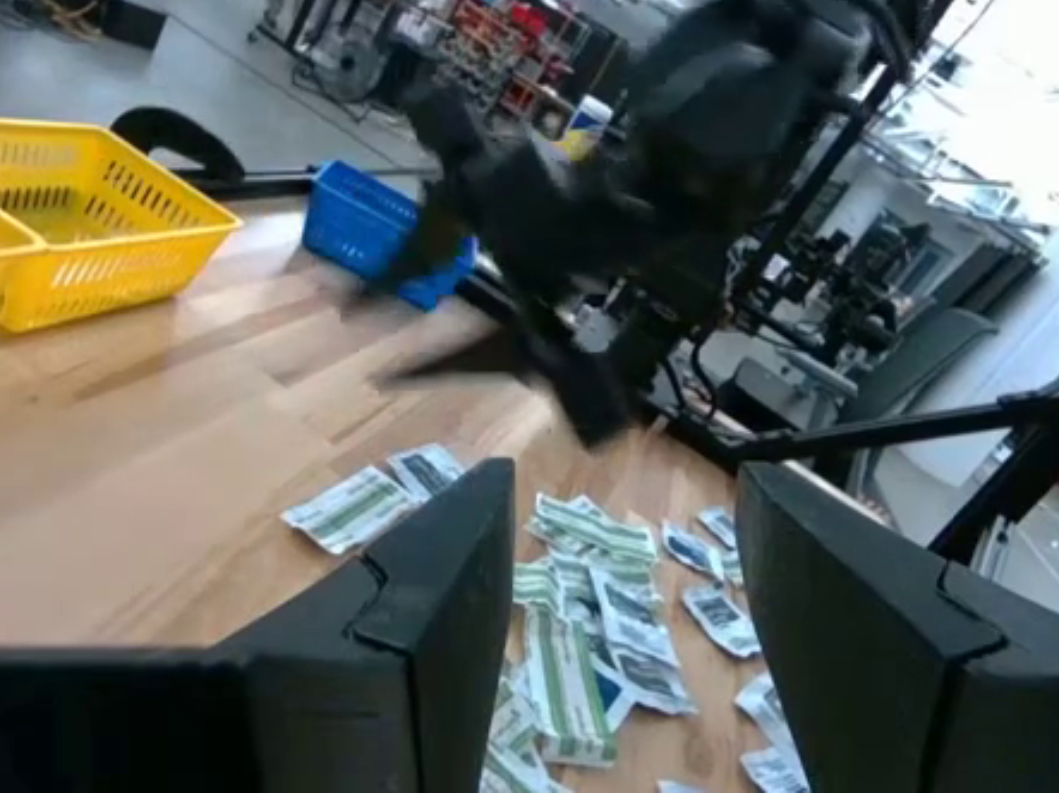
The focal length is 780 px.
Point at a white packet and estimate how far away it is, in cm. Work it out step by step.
Position in the image: (724, 621)
Edges: (692, 588), (753, 655)
Size in the image = √((753 − 692)² + (655 − 588)²) = 91 px
Real size ≈ 5.5 cm
Depth = focal length × real size / size in the image = 780 × 5.5 / 91 = 47.1 cm
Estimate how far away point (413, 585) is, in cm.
6.8
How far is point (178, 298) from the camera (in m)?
0.47
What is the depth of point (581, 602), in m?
0.42
